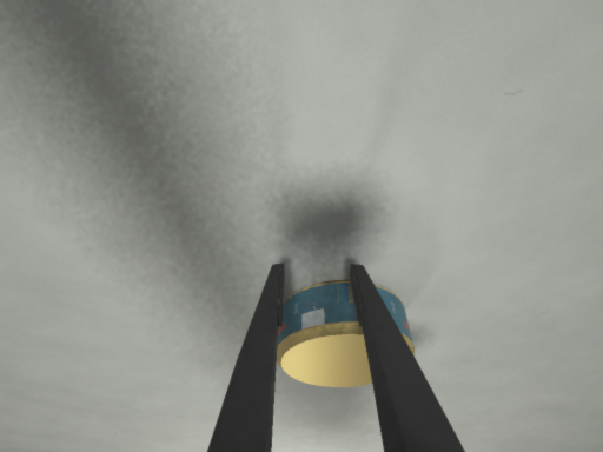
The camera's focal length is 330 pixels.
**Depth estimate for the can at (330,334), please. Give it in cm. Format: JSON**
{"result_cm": 17.5}

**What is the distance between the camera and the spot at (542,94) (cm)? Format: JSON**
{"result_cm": 11.9}

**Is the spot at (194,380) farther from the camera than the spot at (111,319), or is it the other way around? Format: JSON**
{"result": "spot at (194,380)"}

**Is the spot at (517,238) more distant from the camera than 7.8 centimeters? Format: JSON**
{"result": true}

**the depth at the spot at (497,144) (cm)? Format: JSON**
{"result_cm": 13.3}

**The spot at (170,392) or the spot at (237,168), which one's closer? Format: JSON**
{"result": "spot at (237,168)"}

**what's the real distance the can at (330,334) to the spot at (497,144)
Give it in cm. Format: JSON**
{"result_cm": 11.8}

